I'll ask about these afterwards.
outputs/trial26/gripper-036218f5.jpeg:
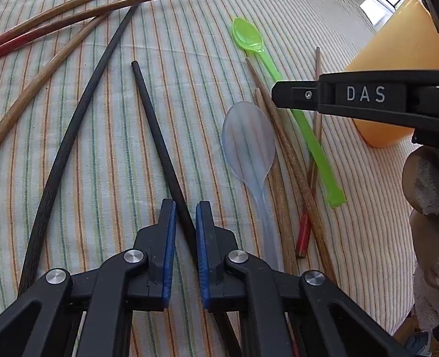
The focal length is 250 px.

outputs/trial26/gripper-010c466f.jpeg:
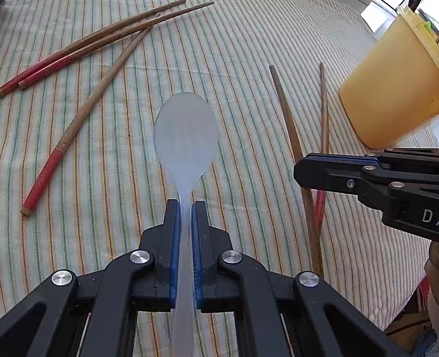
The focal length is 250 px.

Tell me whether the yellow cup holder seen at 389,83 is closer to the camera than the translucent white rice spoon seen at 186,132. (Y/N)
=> N
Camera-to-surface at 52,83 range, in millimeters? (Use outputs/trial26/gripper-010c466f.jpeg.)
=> 147 mm
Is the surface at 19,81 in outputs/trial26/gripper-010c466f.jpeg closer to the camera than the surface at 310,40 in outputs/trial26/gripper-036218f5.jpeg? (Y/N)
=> Y
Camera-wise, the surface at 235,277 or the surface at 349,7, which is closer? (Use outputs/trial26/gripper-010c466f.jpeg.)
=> the surface at 235,277
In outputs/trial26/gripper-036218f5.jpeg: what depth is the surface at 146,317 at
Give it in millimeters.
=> 107 mm
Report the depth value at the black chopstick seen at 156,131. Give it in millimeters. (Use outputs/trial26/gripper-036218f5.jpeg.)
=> 134 mm
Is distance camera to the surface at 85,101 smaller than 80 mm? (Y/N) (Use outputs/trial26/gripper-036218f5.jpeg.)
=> N
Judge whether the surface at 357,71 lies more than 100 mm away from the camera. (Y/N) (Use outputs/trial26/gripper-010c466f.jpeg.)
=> Y
